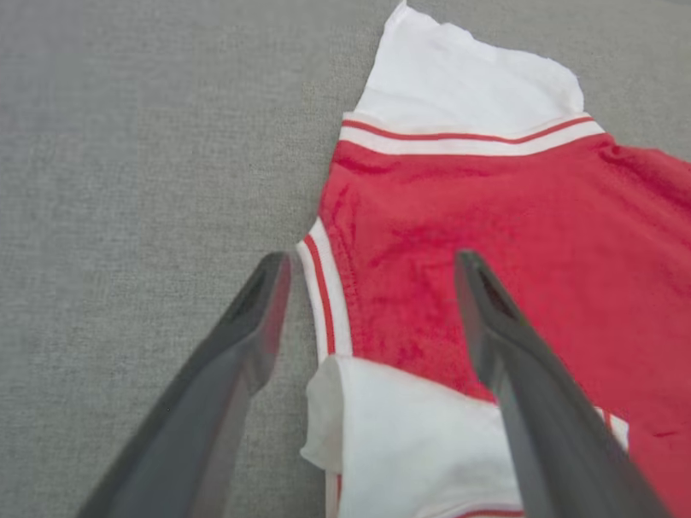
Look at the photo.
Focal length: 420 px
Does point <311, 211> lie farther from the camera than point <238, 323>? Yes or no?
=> Yes
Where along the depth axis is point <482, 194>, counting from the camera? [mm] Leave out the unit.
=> 218
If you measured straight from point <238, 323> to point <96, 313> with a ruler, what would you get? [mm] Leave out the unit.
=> 125
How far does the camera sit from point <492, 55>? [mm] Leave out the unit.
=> 267
